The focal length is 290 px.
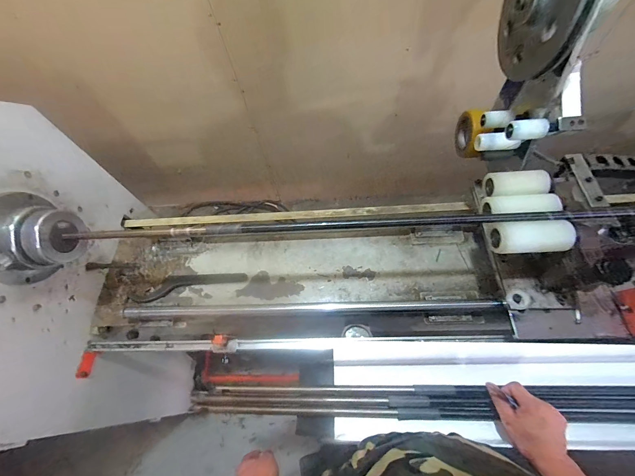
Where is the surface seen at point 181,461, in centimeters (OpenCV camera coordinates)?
(-57.0, 93.8, 120.9)

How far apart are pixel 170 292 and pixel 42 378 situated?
305mm

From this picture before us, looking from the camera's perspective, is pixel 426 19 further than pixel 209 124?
No

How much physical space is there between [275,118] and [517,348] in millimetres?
1295

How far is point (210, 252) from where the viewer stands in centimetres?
85.2

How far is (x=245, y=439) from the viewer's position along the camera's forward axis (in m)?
1.21

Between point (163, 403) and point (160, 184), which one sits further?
point (160, 184)

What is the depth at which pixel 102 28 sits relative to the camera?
107.1cm

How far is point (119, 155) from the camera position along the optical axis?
134.6cm

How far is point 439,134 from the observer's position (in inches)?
50.13

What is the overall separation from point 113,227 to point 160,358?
0.55m

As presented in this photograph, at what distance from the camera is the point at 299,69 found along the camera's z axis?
1.25 meters

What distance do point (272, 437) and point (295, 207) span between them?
1159 mm

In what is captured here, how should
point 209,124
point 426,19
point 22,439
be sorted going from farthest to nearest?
1. point 209,124
2. point 426,19
3. point 22,439

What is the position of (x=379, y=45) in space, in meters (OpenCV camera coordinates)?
(0.235, -0.730, 1.091)

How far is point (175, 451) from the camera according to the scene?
1220mm

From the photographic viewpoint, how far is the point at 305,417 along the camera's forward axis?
575 mm

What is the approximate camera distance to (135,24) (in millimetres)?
1099

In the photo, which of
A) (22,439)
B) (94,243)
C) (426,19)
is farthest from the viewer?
(426,19)

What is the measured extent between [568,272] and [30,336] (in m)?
1.12

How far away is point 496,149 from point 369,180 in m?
1.01

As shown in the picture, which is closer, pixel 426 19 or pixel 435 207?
pixel 435 207

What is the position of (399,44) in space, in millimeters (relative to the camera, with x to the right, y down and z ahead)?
(299, -705, 1050)
